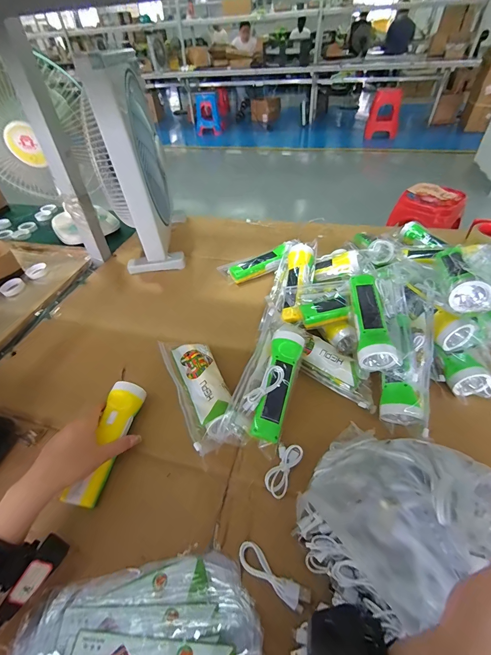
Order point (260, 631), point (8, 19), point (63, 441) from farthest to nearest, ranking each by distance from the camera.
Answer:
point (8, 19) > point (63, 441) > point (260, 631)

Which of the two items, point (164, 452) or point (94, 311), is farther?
point (94, 311)

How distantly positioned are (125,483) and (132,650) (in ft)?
0.544

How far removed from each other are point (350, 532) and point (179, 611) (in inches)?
7.88

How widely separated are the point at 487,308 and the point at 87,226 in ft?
2.764

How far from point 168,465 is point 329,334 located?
0.338 m

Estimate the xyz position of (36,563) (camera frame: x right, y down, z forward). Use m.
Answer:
(-0.222, 0.250, 0.319)

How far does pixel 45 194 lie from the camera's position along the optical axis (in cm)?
82.0

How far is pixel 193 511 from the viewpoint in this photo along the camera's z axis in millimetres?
385

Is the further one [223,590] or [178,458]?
[178,458]

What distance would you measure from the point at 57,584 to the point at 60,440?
15.5cm

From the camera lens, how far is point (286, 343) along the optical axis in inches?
18.98

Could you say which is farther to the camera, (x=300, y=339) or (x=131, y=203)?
(x=131, y=203)

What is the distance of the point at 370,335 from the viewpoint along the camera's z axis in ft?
1.485

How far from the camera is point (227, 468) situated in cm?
42.0

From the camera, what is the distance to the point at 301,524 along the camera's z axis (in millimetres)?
355

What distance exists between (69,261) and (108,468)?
65.5 centimetres

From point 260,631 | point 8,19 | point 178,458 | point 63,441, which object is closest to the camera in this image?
point 260,631

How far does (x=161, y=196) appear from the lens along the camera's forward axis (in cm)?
75.3

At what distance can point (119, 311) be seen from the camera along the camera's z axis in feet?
2.223

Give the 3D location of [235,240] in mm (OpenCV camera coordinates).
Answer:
(-28, -253, 877)

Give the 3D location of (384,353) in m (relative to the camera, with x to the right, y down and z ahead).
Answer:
(0.199, 0.038, 0.429)

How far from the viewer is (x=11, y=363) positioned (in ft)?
1.910
